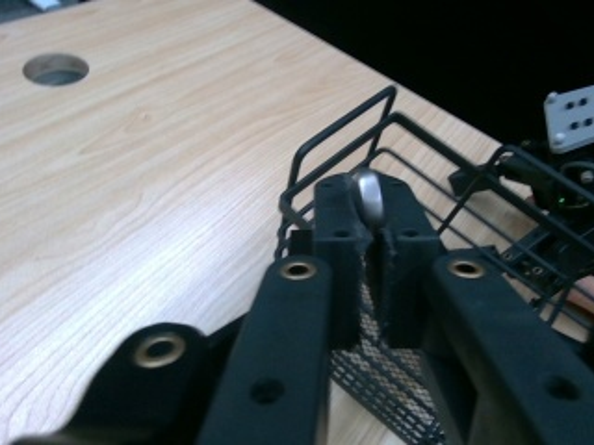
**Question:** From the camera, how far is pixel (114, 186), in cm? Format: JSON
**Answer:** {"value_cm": 30.7}

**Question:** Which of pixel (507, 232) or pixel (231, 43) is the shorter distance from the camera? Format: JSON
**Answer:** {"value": "pixel (507, 232)"}

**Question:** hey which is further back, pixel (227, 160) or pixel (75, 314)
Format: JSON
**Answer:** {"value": "pixel (227, 160)"}

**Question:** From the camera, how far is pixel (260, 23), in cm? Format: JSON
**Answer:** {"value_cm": 48.2}

